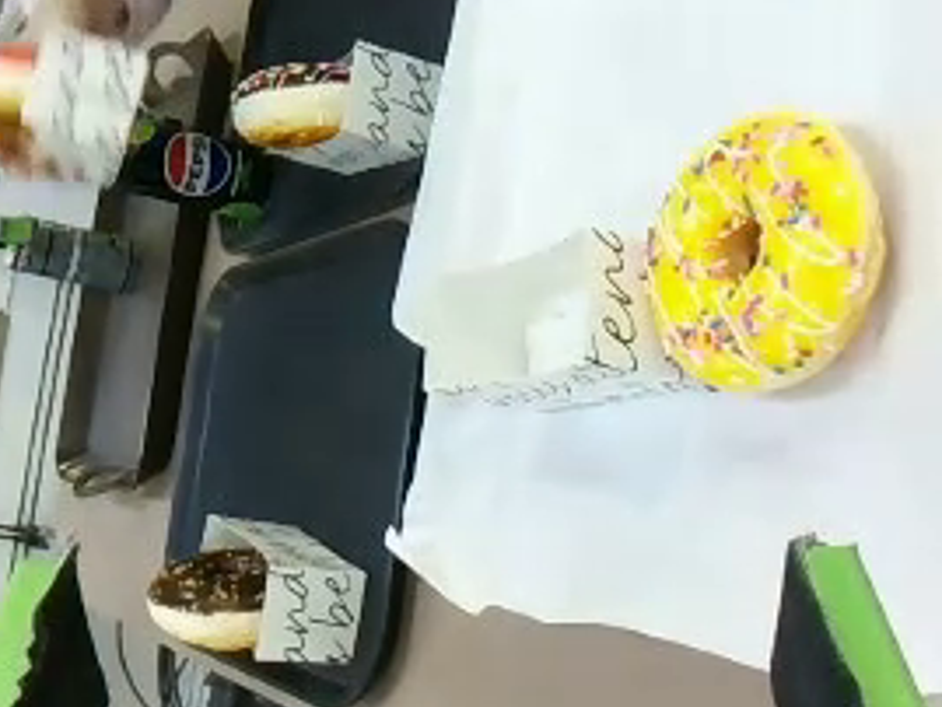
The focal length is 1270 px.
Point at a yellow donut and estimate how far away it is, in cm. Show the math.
Pixel: (772, 253)
Edges: (768, 113), (768, 390)
Size in the image = 390 - 113 = 277 px
Physical size ≈ 8.8 cm
Depth = focal length × physical size / size in the image = 1270 × 8.8 / 277 = 40.3 cm
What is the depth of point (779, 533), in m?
0.377
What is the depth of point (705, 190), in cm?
40.8
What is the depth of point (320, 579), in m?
0.626
